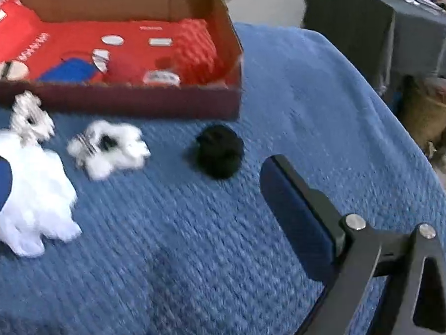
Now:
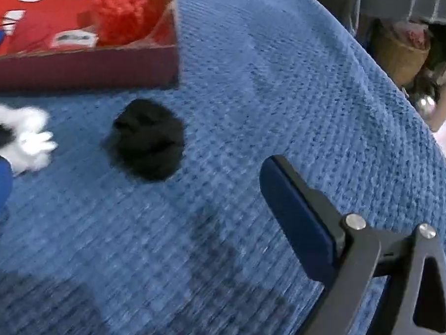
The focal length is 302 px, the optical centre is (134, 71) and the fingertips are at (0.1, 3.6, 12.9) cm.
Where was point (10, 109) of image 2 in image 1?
[111, 125]
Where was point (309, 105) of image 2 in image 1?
[333, 140]
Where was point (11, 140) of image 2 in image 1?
[115, 146]
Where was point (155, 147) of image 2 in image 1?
[225, 155]
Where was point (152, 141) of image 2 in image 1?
[223, 151]
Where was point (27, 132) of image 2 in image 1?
[130, 141]
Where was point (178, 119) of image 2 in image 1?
[240, 139]
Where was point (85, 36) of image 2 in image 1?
[172, 76]
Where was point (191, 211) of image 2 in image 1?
[246, 200]
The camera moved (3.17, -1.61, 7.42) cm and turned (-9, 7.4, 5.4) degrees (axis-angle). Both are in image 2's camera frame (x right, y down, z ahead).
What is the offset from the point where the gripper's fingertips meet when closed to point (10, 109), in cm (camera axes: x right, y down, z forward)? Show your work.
Match in image 1: (111, 125)
Lens distortion: too large to triangulate
Estimated depth ≈ 18.8 cm
Right of the camera ≈ -8.3 cm
Down from the camera ≈ 2.6 cm
From the fingertips = (right, down, depth) - fingertips = (-8.3, 2.6, 18.8) - (0.1, 3.6, 12.9) = (-8.4, -1.0, 5.9) cm
Would the fingertips close on that exact spot? no
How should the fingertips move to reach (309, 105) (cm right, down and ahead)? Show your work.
Match in image 1: (333, 140)
Lens distortion: too large to triangulate
Estimated depth ≈ 19.0 cm
Right of the camera ≈ 12.6 cm
Down from the camera ≈ 2.4 cm
From the fingertips = (right, down, depth) - fingertips = (12.6, 2.4, 19.0) - (0.1, 3.6, 12.9) = (12.5, -1.2, 6.1) cm
Would the fingertips close on that exact spot? no
